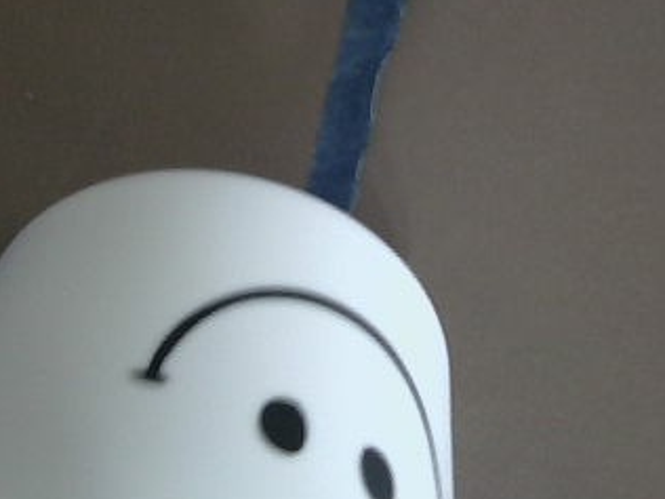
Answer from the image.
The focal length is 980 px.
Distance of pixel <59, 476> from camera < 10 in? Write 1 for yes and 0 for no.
1
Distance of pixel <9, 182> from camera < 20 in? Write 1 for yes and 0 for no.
1
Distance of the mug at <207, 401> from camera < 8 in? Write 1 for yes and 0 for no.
1
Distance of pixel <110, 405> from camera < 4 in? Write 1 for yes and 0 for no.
0
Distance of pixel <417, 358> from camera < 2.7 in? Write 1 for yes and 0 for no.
0
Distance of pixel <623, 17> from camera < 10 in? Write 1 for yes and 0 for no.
1
